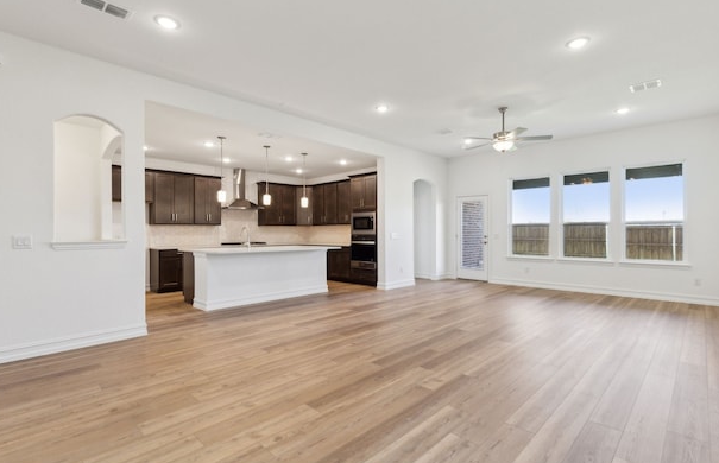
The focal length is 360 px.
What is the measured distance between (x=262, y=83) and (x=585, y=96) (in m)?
4.38

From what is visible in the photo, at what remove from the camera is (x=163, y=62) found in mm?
3926

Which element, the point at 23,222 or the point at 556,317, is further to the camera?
the point at 556,317

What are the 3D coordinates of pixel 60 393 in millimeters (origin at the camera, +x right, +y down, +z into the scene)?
(-2268, 1230, 2731)

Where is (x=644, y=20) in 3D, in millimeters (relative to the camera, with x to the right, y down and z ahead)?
(2529, -1869, 3106)

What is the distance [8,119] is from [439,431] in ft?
15.0

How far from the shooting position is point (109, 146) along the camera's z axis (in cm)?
514

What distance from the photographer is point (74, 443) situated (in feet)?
6.85

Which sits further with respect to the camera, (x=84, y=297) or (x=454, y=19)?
(x=84, y=297)

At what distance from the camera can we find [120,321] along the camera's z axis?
13.2 feet

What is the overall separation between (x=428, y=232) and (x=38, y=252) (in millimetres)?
7484

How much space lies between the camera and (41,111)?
11.6ft

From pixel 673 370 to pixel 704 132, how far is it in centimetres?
491

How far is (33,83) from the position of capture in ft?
11.5

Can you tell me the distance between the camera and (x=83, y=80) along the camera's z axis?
3.78 m

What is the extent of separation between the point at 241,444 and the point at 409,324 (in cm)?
291

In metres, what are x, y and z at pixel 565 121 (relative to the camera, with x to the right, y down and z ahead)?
(3.50, -1.87, 5.99)

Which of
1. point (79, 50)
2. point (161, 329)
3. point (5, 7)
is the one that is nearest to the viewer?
point (5, 7)

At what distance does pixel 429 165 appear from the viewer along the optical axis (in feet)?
28.1

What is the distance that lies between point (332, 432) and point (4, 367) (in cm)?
320

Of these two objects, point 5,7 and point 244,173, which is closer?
point 5,7

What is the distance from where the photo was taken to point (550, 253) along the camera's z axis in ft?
24.6

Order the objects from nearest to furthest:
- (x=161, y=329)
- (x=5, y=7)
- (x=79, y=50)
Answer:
(x=5, y=7) < (x=79, y=50) < (x=161, y=329)
